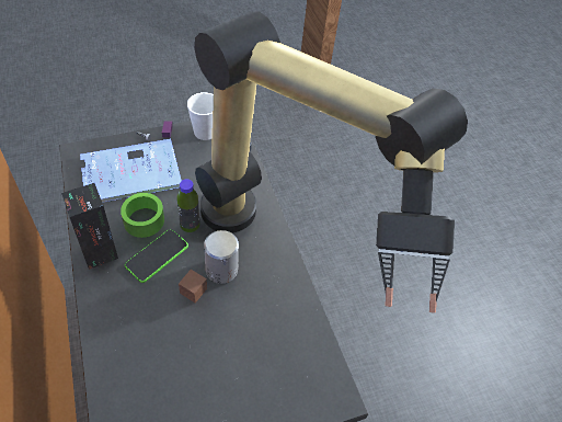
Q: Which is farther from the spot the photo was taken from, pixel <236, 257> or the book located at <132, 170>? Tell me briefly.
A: The book located at <132, 170> sits farther back.
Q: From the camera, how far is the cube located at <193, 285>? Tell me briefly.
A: Its depth is about 119cm.
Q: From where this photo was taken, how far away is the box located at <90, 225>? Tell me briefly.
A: Roughly 113cm from the viewpoint.
